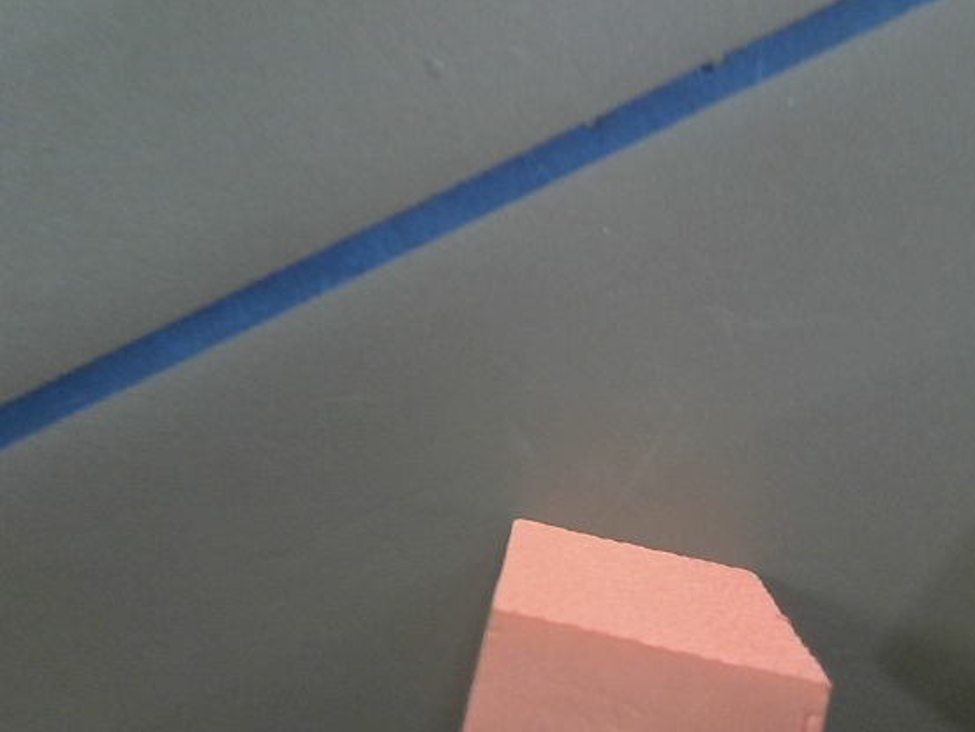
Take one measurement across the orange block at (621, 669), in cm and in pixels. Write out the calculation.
True size ≈ 5.9 cm
Edges: (485, 638), (823, 715)
Size in the image = √((823 - 485)² + (715 - 638)²) = 347 px
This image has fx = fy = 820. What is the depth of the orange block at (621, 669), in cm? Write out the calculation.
Distance from the camera = focal length × true size / size in the image = 820 × 5.9 / 347 = 13.9 cm
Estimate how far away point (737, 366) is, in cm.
19.8
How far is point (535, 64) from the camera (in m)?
0.196
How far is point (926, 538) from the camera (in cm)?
19.8
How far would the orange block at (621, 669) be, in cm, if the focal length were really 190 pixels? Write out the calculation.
Distance from the camera = focal length × true size / size in the image = 190 × 5.9 / 347 = 3.2 cm
